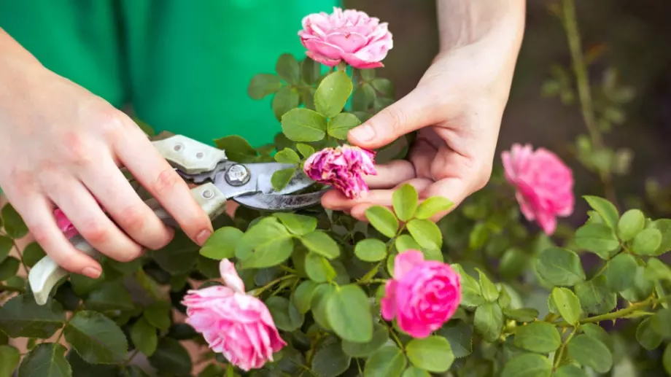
(1) Camera distance of the pink rose at (233,321)?
Solution: About 48.5 cm
(2) What's the depth to the pruning shears at (205,194)?
Solution: About 56.7 cm
(3) What is the true 3D distance from the pink rose at (233,321) to the pruning shears at (205,194)?
Solution: About 11.0 cm
(4) How far is it from pixel (63,137) over to the green leaf at (96,338)?
Solution: About 13.1 cm
(5) What is the depth value of the green leaf at (96,338)?
Solution: About 57.2 cm
(6) Estimate the distance between the camera and pixel (43,127).
Solution: About 53.7 cm
(7) pixel (63,137) further than 24 cm from cam
Return a boolean.
Solution: True
(8) From where this photo was taken, how far away is pixel (392,176)?
Solution: About 61.3 cm
